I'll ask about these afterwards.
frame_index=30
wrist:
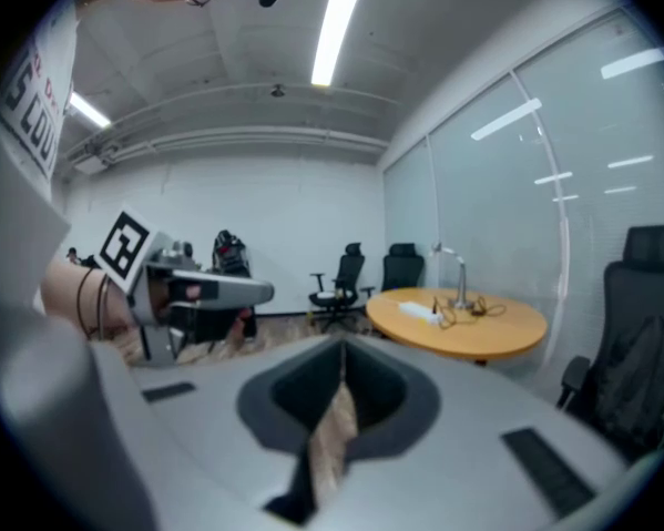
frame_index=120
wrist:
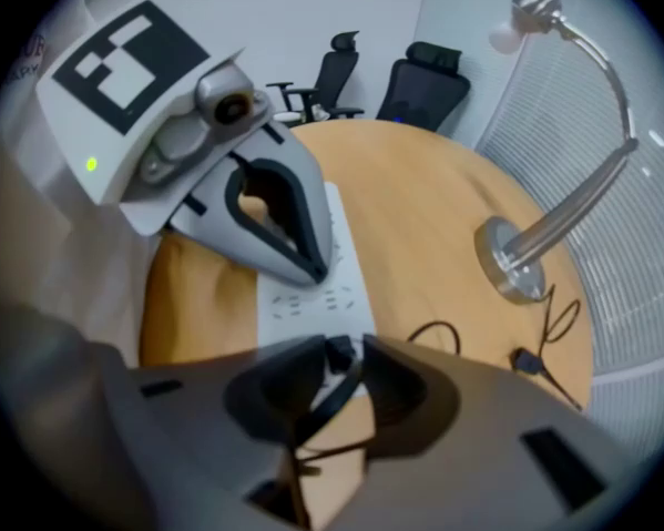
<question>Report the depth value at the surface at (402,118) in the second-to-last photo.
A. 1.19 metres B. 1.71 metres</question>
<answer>B.</answer>
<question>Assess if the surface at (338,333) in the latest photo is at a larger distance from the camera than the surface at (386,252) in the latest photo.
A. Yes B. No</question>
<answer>B.</answer>
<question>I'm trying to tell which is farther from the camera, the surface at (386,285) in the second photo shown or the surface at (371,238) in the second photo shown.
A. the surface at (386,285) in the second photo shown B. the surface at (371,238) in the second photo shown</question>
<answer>B.</answer>
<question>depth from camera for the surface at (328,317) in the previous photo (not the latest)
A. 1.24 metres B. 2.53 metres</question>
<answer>B.</answer>
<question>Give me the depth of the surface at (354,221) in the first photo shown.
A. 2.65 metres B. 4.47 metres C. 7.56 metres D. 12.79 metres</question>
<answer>A.</answer>
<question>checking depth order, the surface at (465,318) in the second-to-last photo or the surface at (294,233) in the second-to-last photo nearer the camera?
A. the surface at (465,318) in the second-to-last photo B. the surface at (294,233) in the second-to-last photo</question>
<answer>A.</answer>
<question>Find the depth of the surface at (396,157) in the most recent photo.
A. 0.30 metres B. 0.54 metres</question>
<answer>A.</answer>
